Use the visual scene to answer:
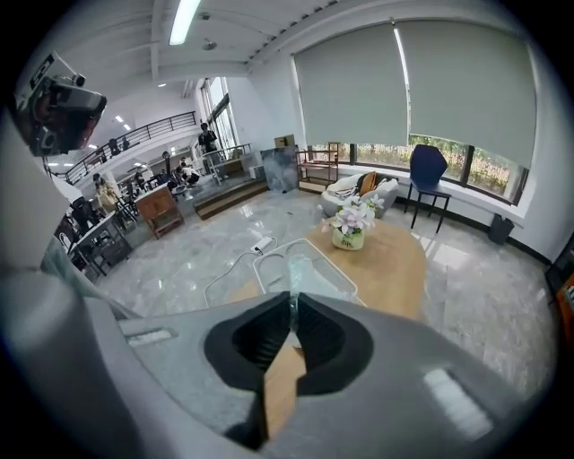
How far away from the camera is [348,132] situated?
1792mm

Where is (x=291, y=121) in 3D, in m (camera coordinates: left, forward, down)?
(-0.011, 2.231, -2.004)

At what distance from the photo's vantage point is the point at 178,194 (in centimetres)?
293.9

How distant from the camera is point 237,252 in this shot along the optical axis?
1.33 meters

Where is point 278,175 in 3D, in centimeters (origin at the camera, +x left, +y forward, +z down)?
(22.1, 240.7, -92.8)

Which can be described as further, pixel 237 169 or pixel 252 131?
pixel 237 169

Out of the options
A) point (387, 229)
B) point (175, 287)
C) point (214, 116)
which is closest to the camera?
point (387, 229)

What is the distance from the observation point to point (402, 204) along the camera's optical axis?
5.182 feet

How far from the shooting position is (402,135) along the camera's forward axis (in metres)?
1.28

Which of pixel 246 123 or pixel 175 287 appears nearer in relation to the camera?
pixel 175 287

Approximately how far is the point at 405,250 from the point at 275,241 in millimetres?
1123

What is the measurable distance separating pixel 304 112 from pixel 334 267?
2.83m

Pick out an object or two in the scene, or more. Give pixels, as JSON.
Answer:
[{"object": "thin translucent strip", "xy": [294, 269]}, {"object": "box", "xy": [315, 269]}]

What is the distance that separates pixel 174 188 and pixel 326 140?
3965 mm

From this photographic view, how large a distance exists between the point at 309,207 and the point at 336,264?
1.49 m

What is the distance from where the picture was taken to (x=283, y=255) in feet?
1.43

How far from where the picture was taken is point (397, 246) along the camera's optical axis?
474 millimetres

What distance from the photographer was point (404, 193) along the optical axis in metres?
1.50
